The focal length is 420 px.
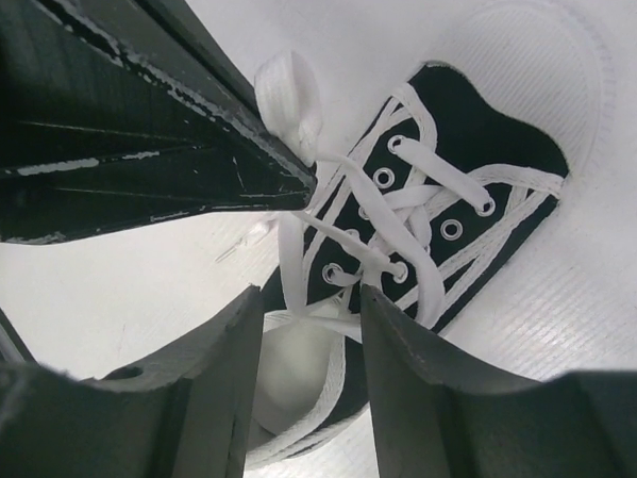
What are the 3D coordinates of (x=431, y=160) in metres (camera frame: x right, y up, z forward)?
(0.045, 0.031, 0.166)

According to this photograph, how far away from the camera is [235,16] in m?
0.252

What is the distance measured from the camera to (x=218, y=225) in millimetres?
264

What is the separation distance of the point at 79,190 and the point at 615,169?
0.697ft

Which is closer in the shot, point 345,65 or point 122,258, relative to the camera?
point 345,65

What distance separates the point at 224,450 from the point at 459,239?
0.395 ft

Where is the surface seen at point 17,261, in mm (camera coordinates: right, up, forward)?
(-249, -18, 338)

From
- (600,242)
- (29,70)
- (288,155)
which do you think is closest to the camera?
(29,70)

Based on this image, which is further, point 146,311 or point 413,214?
point 146,311

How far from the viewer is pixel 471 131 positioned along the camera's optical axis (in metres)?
0.170

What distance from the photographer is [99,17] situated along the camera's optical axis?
6.7 cm

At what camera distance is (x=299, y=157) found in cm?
11.3

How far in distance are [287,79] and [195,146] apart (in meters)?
0.027

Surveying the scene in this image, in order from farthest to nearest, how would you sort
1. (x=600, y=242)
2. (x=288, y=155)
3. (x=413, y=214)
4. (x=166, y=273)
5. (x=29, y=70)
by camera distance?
(x=166, y=273), (x=600, y=242), (x=413, y=214), (x=288, y=155), (x=29, y=70)

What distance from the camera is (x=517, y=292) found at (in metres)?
0.204

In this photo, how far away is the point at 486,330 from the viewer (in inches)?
8.27

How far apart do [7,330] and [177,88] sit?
0.373 metres

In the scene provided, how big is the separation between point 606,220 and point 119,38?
0.674 feet

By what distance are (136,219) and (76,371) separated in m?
0.279

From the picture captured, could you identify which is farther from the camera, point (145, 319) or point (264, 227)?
point (145, 319)

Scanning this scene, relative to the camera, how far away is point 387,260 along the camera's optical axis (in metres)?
0.155

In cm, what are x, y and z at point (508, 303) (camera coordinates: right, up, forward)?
(9.5, -3.2, 20.6)

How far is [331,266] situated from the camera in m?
0.160
